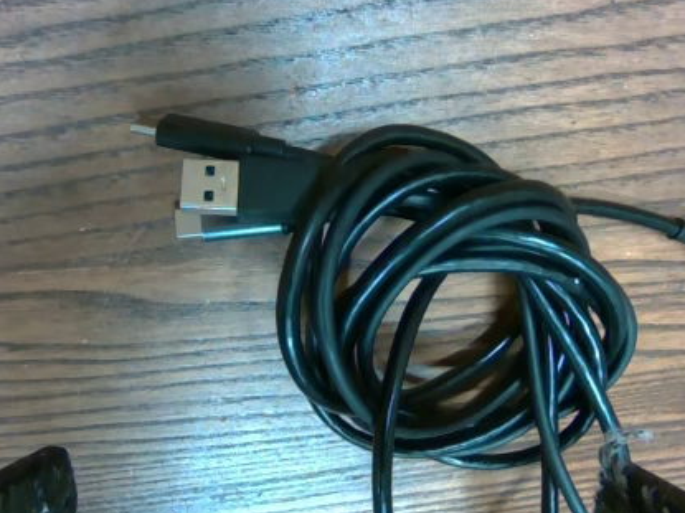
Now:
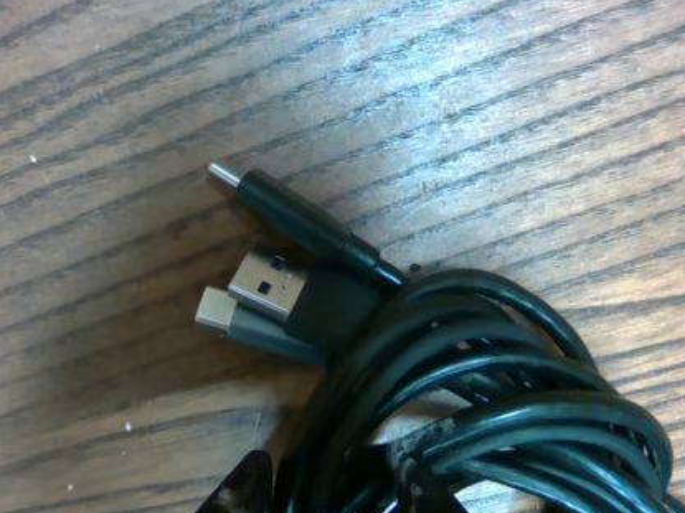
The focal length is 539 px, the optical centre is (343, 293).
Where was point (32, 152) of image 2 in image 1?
out of view
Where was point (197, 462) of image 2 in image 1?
[47, 330]
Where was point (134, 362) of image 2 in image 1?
[2, 237]
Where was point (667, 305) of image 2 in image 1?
hidden
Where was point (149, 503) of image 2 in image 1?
[0, 358]
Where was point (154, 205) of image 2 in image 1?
[37, 108]
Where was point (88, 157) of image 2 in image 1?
out of view
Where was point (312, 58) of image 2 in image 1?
[191, 15]
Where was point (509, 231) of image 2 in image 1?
hidden
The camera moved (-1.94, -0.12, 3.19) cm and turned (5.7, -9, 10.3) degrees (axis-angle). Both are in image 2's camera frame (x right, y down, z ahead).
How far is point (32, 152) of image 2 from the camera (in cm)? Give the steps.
Same point in image 1: out of view, so can't triangulate
Depth ≈ 10.5 cm
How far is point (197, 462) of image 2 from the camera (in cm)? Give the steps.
Same point in image 1: (47, 330)
Lens distortion: small
Corrected for the turn = (47, 330) rotated by (-5.7, 9, -10.3) degrees = (160, 422)
Shift in y = 422 - 462 = -40 px
Pixels from centre = 422 - 293 = 129 px
Depth = (focal length × move down - pixels from centre × move ahead) / shift = (539 × (-0.12) - 129 × 3.19) / (-40) = (-64.68 - 411.51) / (-40) = -476.19 / (-40) = 11.9 cm
